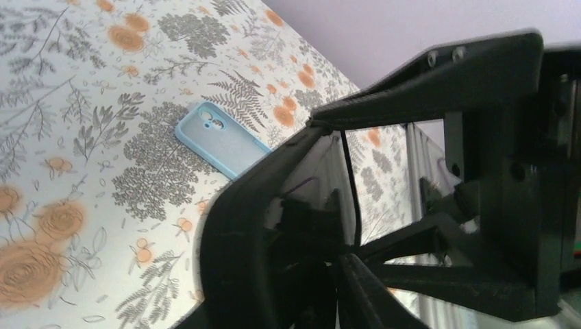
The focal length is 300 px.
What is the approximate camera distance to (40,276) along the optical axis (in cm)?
20.8

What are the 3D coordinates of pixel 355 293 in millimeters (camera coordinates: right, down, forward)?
(15, 30, 69)

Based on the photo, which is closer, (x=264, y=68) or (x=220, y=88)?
(x=220, y=88)

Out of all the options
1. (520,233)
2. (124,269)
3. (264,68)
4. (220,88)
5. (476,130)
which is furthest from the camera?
(264,68)

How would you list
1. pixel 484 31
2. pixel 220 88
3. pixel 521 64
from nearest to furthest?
1. pixel 521 64
2. pixel 220 88
3. pixel 484 31

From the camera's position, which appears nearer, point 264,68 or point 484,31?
point 264,68

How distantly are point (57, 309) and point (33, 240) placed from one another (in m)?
0.053

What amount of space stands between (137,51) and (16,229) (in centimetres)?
24.0

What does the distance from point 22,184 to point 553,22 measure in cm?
90.3

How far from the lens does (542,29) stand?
624 mm

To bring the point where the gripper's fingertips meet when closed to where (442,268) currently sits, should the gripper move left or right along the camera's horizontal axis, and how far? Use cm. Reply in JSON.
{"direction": "right", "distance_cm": 6.9}

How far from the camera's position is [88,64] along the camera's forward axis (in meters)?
0.315

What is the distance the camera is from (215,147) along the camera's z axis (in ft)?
1.188

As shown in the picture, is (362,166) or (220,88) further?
(362,166)

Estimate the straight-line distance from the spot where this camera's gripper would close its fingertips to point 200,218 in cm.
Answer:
23.2

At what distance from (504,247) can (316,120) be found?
107 millimetres

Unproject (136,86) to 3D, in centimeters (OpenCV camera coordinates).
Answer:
(-17.9, -8.9, 33.8)

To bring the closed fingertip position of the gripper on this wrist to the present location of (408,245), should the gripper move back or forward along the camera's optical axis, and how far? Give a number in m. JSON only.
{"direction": "forward", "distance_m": 0.073}

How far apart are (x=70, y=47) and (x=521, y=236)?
0.412 meters

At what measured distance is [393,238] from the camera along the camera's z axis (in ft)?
0.550

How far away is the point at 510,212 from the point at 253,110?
365mm

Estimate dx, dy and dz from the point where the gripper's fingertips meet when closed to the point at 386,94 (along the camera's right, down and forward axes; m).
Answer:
(0.034, -0.061, 0.018)

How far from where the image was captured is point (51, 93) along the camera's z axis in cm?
27.6

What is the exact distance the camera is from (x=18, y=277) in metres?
0.201

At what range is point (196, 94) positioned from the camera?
39.0 cm

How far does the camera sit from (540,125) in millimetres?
116

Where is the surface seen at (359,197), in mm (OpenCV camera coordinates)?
(114, 57, 500)
